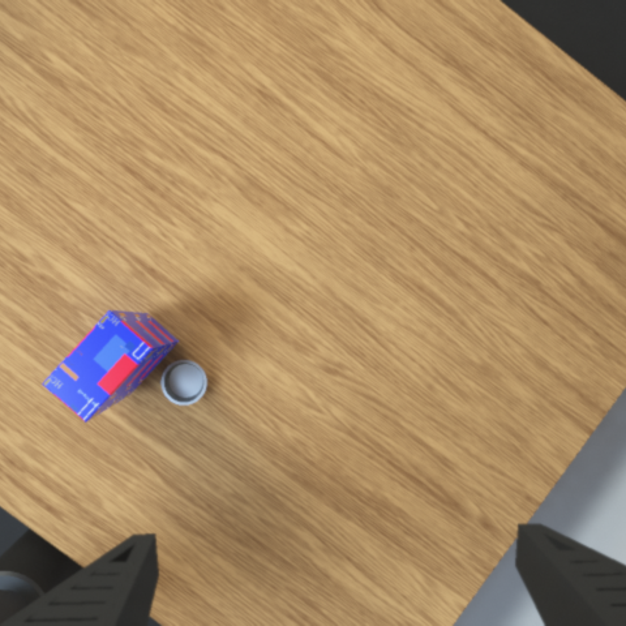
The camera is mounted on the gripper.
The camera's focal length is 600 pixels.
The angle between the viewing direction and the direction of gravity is 6°.
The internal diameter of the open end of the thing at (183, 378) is 3.9 cm.
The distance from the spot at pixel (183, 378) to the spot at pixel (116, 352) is 17.3 cm.
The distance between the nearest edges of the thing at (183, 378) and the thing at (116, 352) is 1.0 cm.
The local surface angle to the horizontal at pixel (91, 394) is 0°.
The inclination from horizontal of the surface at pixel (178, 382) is 1°.
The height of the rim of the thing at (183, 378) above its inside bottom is 1.8 cm.
